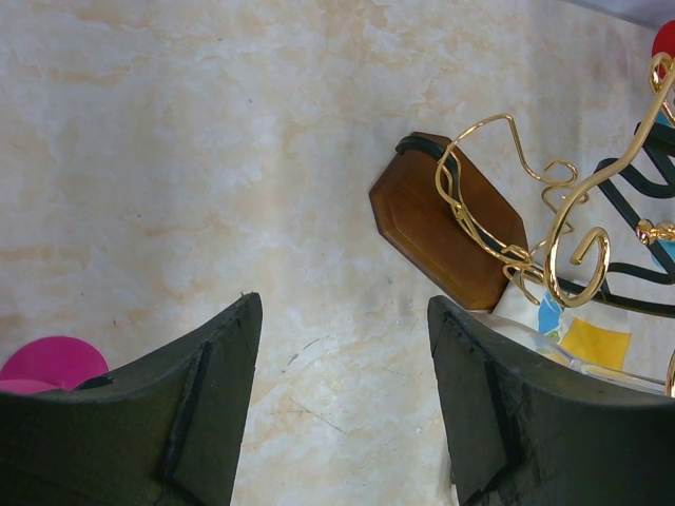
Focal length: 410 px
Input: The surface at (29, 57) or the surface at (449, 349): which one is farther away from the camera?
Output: surface at (29, 57)
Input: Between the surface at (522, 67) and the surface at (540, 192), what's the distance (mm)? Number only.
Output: 159
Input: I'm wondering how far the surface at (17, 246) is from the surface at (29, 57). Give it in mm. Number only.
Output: 144
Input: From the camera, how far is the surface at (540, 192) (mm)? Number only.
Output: 534
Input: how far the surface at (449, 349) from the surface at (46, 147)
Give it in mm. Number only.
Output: 345
